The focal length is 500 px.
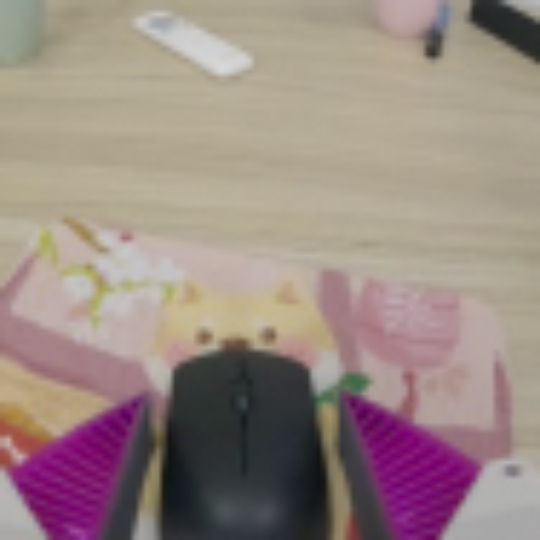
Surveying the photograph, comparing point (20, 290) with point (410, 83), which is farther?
point (410, 83)

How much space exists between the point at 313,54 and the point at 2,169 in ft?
0.910

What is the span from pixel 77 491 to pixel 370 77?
0.383 meters

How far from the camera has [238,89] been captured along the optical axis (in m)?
0.368

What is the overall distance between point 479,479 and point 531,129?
35.7 cm

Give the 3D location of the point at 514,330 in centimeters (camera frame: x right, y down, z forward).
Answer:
(12.8, 3.4, 24.1)

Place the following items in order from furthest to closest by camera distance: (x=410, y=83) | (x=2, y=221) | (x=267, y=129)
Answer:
(x=410, y=83), (x=267, y=129), (x=2, y=221)

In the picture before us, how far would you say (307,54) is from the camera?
414 millimetres

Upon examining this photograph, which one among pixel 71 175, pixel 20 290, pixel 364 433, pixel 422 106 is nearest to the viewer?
pixel 364 433

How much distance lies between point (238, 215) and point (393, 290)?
0.312 feet

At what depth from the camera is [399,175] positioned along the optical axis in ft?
1.032

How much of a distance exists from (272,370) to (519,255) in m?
0.173

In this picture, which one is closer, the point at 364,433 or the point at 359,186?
the point at 364,433

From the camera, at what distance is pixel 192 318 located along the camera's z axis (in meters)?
0.234

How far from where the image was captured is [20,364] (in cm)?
20.8

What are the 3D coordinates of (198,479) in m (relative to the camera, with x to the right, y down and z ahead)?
(-0.023, 0.069, 0.154)

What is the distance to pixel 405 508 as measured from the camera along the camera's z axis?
9.9 centimetres

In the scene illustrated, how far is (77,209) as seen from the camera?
0.903 ft

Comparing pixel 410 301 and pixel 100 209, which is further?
pixel 100 209

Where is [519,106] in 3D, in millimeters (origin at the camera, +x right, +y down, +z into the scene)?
(224, -139, 390)

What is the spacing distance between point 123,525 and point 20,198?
235 millimetres

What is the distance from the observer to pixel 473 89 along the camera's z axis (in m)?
0.401

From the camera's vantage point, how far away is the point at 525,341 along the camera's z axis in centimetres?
23.7
